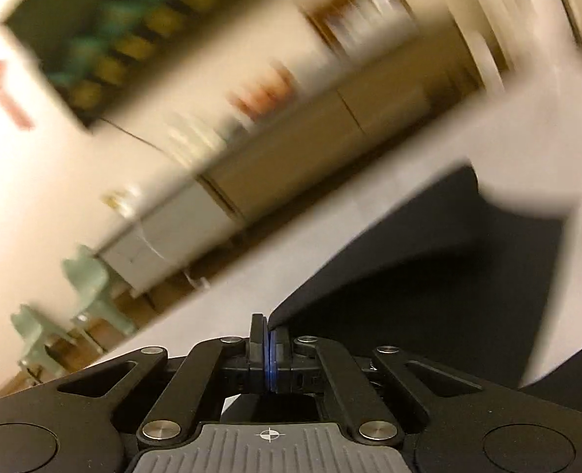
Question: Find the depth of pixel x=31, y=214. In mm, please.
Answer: 1664 mm

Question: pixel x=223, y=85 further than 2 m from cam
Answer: nope

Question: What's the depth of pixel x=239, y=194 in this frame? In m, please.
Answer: 1.389 m

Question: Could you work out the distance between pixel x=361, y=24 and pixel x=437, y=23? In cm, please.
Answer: 30.3 cm

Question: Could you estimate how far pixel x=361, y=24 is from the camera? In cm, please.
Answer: 112.0 cm

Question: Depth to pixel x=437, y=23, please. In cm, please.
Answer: 112.9 cm

